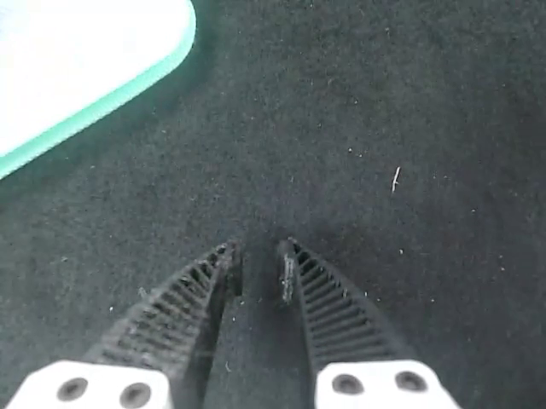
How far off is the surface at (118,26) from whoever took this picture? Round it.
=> around 15 cm
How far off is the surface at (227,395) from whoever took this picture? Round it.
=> around 13 cm
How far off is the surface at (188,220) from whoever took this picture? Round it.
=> around 14 cm
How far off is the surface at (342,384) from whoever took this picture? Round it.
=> around 8 cm
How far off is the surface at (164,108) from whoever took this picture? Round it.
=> around 15 cm
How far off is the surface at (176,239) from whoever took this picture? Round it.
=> around 14 cm
